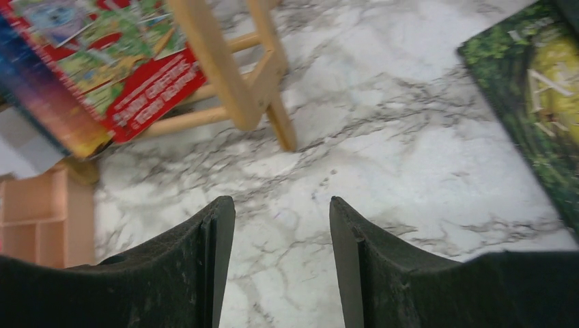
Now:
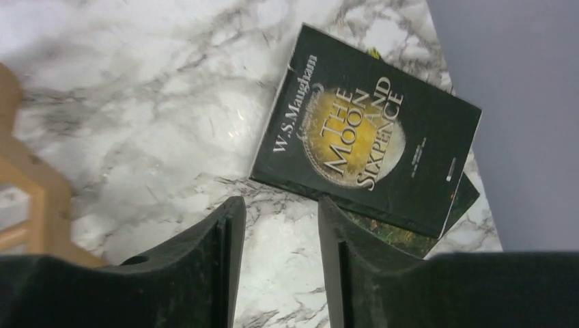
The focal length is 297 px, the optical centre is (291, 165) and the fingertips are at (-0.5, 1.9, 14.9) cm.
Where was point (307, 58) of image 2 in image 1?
out of view
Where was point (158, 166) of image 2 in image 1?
[349, 60]
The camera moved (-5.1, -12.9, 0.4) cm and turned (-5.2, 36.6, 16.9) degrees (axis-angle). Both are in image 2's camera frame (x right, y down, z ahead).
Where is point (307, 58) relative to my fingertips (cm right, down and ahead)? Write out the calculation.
In image 1: out of view, so can't triangulate
Estimated depth ≈ 27.3 cm
Right of the camera = (x − centre x) × depth ÷ focal length = (307 − 291) × 27.3 ÷ 297 = 1.5 cm
Down from the camera = (y − centre y) × depth ÷ focal length = (58 − 165) × 27.3 ÷ 297 = -9.8 cm
From the fingertips = (right, down, depth) − fingertips = (1.5, -9.8, 27.3) − (-0.5, 1.9, 14.9) = (2.0, -11.7, 12.4) cm
Would the fingertips close on that exact spot? no
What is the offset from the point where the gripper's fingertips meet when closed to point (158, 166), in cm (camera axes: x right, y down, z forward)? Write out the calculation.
In image 1: (349, 60)
Lens distortion: small
With the camera's turn undone = (349, 60) rotated by (5.2, -36.6, -16.9) degrees = (104, 29)
Shift in y = 29 − 166 = -137 px
Pixels from centre = 29 − 165 = -136 px
Depth = (focal length × move down − pixels from centre × move ahead) ÷ shift = (297 × (-12.9) − (-136) × 0.4) ÷ (-137) = (-3831.3 − (-54.4)) ÷ (-137) = -3776.9 ÷ (-137) = 27.6 cm
Right of the camera = (x − centre x) × depth ÷ focal length = (158 − 291) × 27.6 ÷ 297 = -12.4 cm
Down from the camera = (y − centre y) × depth ÷ focal length = (166 − 165) × 27.6 ÷ 297 = 0.1 cm
From the fingertips = (right, down, depth) − fingertips = (-12.4, 0.1, 27.6) − (-0.5, 1.9, 14.9) = (-11.9, -1.8, 12.7) cm
Would the fingertips close on that exact spot? no
